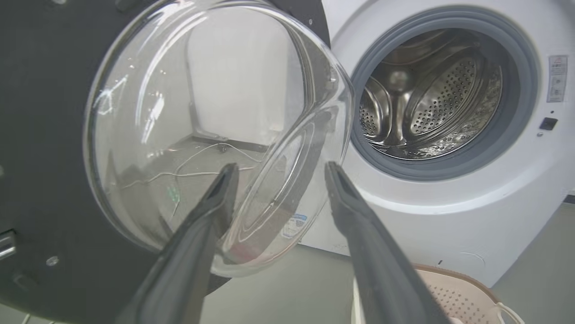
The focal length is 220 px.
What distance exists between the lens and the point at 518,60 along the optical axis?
1.176 feet

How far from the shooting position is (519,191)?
0.43m

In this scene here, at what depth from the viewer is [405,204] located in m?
0.54

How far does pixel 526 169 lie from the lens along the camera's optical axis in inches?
16.83

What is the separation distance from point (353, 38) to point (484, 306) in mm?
619

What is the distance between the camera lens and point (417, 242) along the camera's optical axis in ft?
1.86

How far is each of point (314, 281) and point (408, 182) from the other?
0.38 m

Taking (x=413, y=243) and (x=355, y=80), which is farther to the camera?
(x=413, y=243)

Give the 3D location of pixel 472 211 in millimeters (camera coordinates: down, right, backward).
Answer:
(129, 423, -486)

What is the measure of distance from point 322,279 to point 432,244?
1.020 ft

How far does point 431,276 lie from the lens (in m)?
0.50

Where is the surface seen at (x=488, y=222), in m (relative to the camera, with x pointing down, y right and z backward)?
(0.156, 0.467, -0.486)

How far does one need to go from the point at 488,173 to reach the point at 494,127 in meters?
0.10

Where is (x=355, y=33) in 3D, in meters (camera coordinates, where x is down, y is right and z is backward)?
(-0.229, 0.131, -0.413)

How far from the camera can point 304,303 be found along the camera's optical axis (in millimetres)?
571

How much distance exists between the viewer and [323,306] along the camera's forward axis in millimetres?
566

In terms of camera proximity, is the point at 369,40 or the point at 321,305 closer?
the point at 369,40

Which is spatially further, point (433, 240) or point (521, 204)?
point (433, 240)

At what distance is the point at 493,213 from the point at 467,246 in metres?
0.12

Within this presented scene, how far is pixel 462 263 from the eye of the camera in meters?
0.56

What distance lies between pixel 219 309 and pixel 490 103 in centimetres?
77.2
